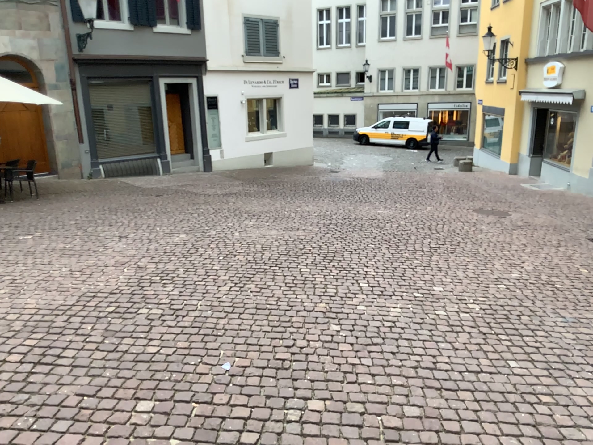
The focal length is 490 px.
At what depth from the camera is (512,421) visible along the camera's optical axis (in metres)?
2.66

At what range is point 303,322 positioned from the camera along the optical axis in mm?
3945

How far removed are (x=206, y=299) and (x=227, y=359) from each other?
121 centimetres

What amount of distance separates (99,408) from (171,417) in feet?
1.31

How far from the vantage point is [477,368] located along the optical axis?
326 cm

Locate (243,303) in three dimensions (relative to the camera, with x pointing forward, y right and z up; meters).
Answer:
(4.29, -0.42, -0.71)

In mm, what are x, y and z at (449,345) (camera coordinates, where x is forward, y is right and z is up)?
(3621, 1167, -906)

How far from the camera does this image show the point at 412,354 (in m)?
3.44

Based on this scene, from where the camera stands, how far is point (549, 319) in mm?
4301

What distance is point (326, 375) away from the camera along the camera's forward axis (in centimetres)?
309

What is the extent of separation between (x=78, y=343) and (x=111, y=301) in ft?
2.78

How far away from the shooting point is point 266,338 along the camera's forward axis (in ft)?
11.8

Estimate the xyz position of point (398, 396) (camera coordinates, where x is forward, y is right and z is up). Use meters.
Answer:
(2.88, 0.63, -1.02)

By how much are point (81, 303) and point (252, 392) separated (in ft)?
6.62

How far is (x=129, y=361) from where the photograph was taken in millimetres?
3143

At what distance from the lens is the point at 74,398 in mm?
2688
